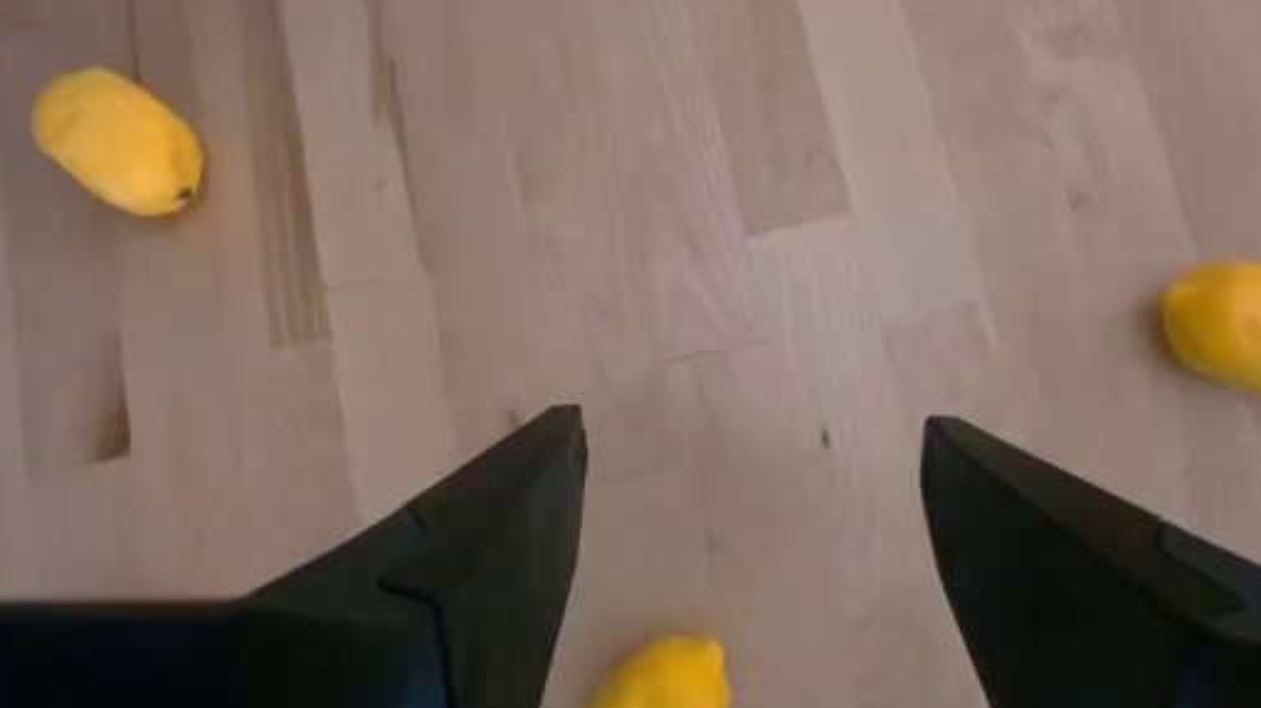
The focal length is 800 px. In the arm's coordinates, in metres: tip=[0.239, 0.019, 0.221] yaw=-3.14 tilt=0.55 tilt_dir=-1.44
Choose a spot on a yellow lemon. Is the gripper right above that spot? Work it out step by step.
Yellow lemon: pixel (109, 131)
Where the gripper would land: (759, 451)
Gap right in the picture ~ -0.261 m
Gap up in the picture ~ 0.125 m
Picture right, in the arm's axes = (cos(yaw), sin(yaw)) = (cos(-3.14), sin(-3.14)) = (-1.000, -0.002)
Picture up, in the arm's axes = (-sin(yaw), cos(yaw)) = (0.002, -1.000)
Move = gap right * picture right + gap up * picture up = -0.261 * (-1.000, -0.002) + 0.125 * (0.002, -1.000) = (0.261, -0.124) m
Target = tip + move = (0.239, 0.019) + (0.261, -0.124) = (0.500, -0.105) m
Length of the move = sqrt(0.261**2 + (-0.124)**2) = 0.289 m
Lined up (within 0.02 m)? 0.289 >= 0.02, so no
